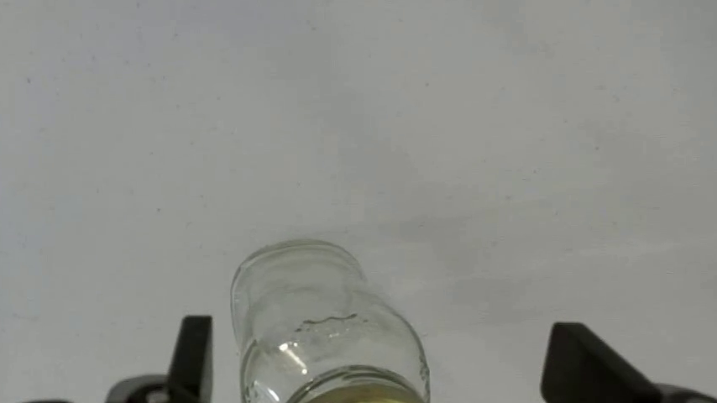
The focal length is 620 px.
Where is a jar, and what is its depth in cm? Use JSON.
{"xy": [335, 376], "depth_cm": 22.9}
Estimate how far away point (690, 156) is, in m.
0.38
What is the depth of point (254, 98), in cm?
35.0
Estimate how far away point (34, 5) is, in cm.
32.4
